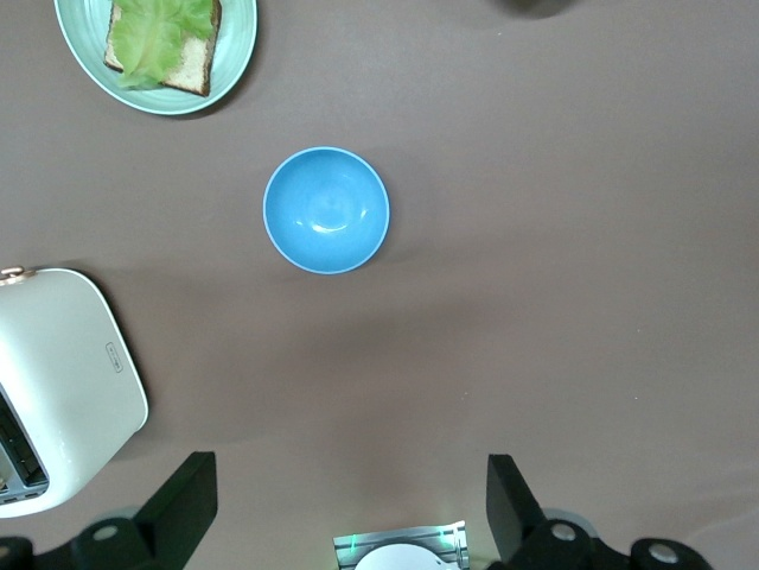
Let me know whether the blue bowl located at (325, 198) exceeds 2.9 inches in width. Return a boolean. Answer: True
